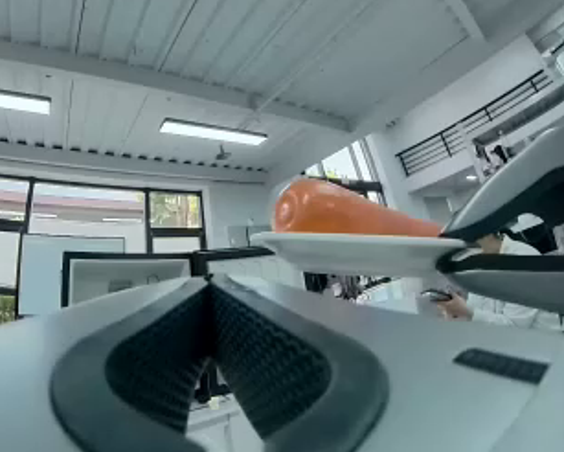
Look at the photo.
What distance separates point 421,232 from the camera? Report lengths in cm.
15.5
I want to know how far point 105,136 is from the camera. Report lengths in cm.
275.2
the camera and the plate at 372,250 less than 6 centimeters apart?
No.
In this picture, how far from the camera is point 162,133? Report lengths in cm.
299.7
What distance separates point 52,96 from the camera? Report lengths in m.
1.798
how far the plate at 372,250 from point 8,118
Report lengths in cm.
352.7
